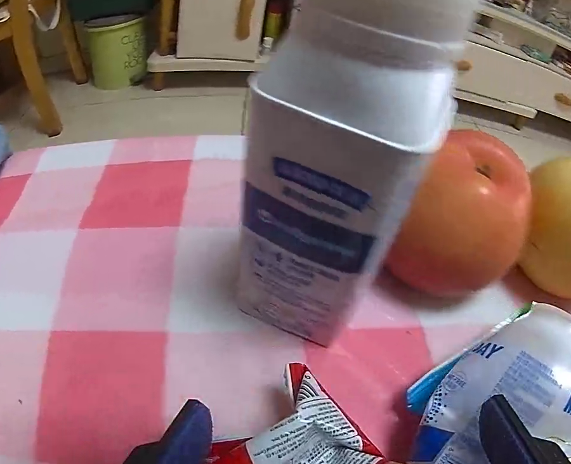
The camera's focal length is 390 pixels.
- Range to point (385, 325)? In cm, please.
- Looks like 16.0 cm.
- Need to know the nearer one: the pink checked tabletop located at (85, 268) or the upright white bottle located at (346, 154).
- The upright white bottle.
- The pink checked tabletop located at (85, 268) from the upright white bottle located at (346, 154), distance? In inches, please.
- My estimate is 5.4 in.
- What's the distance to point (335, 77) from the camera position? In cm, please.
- Its depth is about 7.9 cm.
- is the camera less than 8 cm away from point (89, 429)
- no
